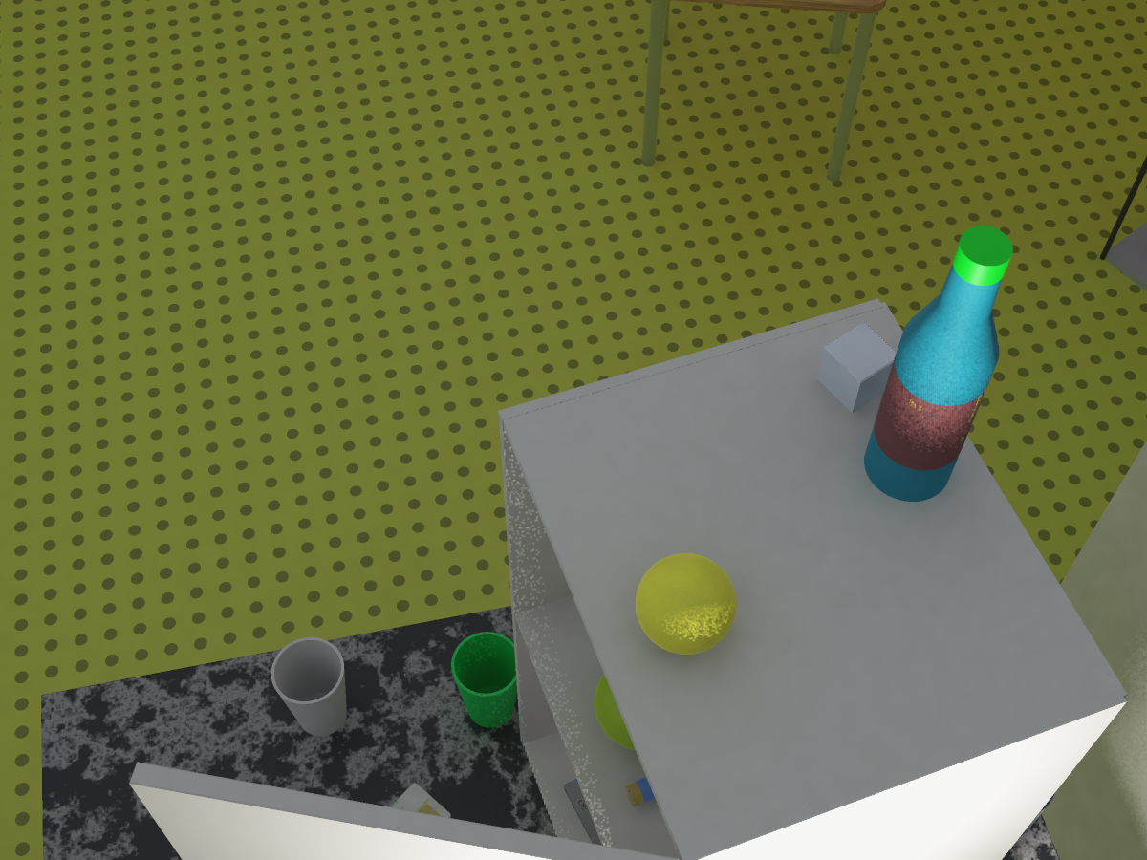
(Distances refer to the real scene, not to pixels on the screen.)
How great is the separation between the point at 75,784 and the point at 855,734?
3.108 feet

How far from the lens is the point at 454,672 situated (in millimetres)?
1483

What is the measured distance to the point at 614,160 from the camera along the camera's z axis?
3.021 m

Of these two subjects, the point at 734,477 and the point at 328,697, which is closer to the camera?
the point at 734,477

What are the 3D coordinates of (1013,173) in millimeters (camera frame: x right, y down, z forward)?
(904, -527, 3005)

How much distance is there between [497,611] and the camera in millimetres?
1642

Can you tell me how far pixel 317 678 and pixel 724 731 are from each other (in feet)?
2.459

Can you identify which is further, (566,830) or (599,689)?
(566,830)

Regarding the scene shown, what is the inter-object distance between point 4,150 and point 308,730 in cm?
194.9

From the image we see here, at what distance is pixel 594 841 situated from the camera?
1.478 metres

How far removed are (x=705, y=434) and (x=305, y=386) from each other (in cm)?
176.6

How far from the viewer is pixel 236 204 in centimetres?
294.9

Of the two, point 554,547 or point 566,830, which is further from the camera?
point 566,830

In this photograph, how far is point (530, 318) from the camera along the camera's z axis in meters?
2.789

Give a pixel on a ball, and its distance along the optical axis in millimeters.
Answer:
[685,603], 893 millimeters

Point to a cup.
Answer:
(486, 675)

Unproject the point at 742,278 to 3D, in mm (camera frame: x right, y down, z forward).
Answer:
(328, -295, 2846)

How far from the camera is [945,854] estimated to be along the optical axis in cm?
109.7

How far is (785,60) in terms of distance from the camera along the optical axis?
3189 millimetres
